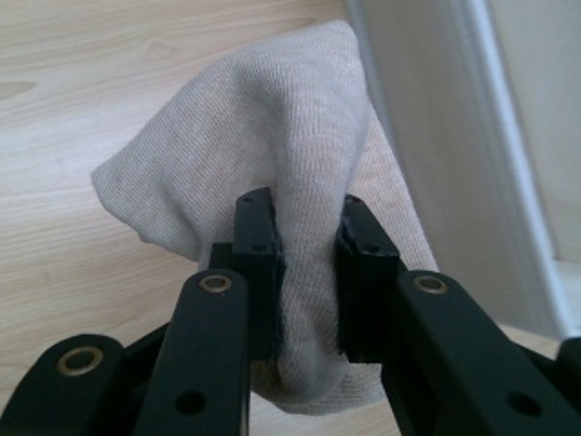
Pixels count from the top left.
distance camera the beige knitted cloth seen at (273, 137)
Report lengths in m. Answer in JSON.
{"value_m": 0.109}
I want the depth gap: how far behind the surface at (356, 102) is the long white bin seen at (452, 137) (m)? Answer in JSON.
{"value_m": 0.097}
how far between the long white bin seen at (452, 137) and the beige knitted cloth seen at (273, 137)
Report lengths in m. Answer in JSON.
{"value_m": 0.130}
